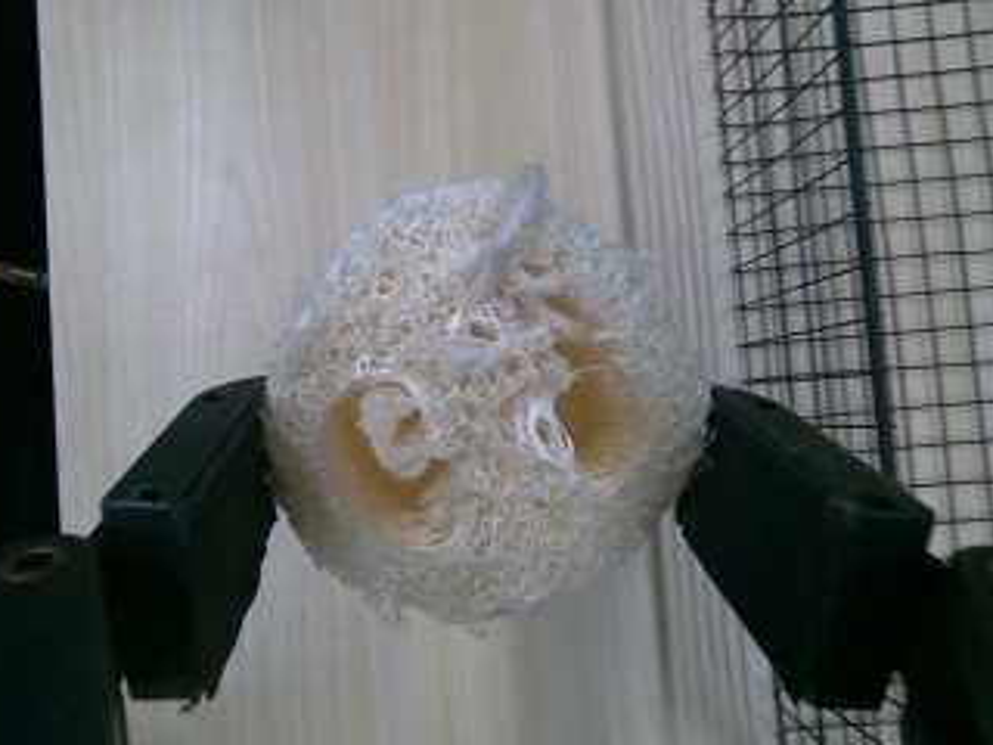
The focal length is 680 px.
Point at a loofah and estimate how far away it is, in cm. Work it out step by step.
Position in the image: (488, 392)
Edges: (346, 581), (605, 244)
Span in pixels = sqrt((605 - 346)**2 + (581 - 244)**2) = 425 px
True span ~ 5.0 cm
Depth = focal length * true span / span in pixels = 680 * 5.0 / 425 = 8.0 cm
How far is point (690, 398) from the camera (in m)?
0.078
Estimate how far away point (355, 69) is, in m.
0.247
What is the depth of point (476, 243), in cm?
7.2
